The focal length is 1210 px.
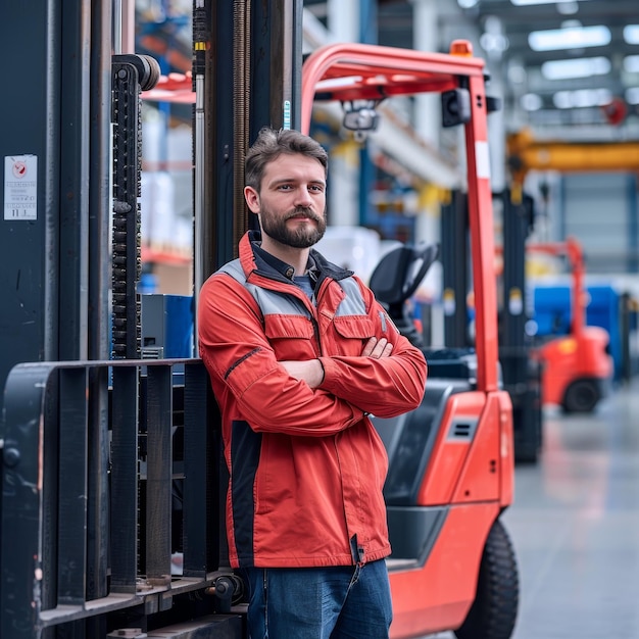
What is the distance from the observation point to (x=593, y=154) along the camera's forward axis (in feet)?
73.7

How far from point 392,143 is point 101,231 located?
580 inches

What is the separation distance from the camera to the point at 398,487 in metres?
4.59

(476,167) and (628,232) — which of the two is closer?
(476,167)

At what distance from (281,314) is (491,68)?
25.3 metres

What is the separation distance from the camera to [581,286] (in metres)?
17.8

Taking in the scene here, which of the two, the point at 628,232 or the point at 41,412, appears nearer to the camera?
the point at 41,412

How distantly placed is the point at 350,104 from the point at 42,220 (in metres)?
2.57

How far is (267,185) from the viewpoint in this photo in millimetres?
2844

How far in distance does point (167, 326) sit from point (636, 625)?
3.33 meters

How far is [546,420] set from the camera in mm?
19344

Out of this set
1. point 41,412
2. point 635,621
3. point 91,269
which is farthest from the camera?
point 635,621

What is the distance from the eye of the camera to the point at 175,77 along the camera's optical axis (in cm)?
468

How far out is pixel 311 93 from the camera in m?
4.09

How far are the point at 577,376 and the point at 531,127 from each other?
1871 centimetres

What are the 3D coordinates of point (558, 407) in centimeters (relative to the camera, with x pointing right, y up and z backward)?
(436, -161, -2214)

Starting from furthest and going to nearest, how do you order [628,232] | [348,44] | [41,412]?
[628,232], [348,44], [41,412]

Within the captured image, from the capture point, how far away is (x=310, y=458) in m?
2.72

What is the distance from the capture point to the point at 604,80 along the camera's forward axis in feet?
108

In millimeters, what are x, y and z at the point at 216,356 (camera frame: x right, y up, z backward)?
(-231, -84, -2729)

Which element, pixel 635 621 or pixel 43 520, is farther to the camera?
pixel 635 621

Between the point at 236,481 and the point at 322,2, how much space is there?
1719 cm

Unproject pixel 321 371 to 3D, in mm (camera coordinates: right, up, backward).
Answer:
(3, -116, -2730)
